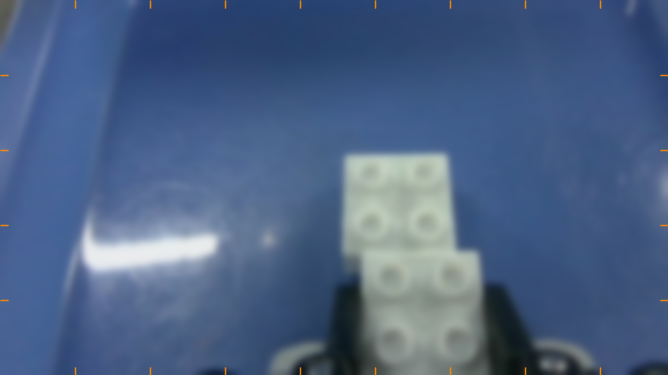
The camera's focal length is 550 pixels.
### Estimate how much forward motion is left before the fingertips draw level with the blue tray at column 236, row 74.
About 5.9 cm.

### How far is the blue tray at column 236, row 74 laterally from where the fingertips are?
It comes to 6.7 cm to the left.

